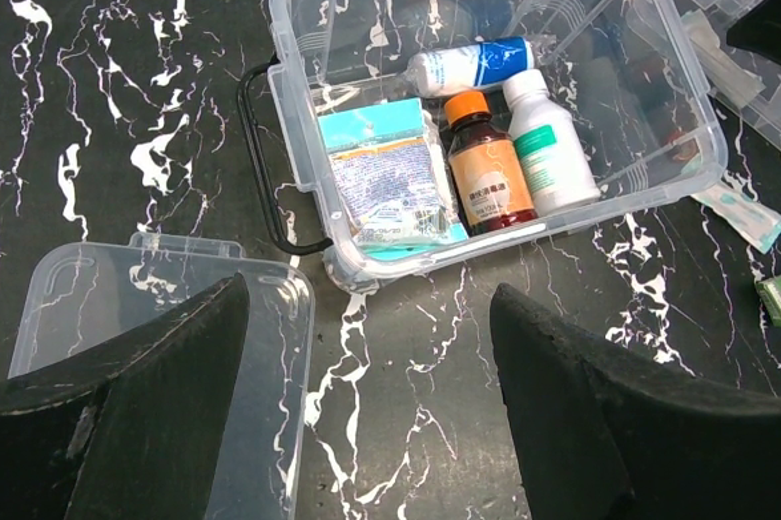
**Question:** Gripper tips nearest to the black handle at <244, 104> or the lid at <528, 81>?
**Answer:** black handle

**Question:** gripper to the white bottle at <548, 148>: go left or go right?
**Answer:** right

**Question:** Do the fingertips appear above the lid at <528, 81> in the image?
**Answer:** No

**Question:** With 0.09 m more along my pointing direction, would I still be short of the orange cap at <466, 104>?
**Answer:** Yes

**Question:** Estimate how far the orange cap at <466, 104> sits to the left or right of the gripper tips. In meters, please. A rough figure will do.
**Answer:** 0.06 to the right

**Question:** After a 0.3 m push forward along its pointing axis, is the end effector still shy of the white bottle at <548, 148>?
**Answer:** No

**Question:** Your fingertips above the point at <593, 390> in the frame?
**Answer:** Yes

